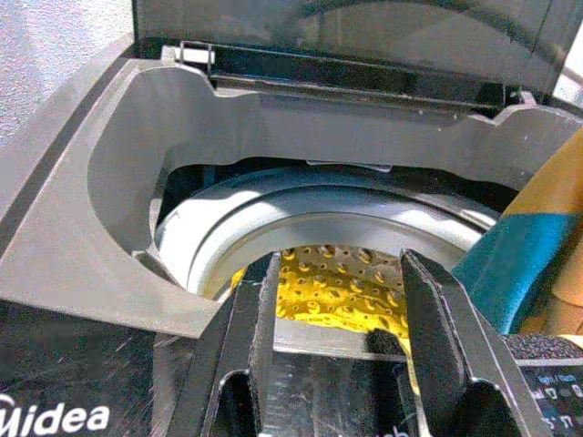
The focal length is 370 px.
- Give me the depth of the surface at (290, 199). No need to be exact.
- approximately 18 in
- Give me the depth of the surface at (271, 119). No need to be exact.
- approximately 14 in
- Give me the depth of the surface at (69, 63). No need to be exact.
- approximately 20 in
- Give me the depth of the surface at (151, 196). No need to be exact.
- approximately 10 in
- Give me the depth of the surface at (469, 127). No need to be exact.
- approximately 15 in
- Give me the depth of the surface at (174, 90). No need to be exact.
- approximately 12 in
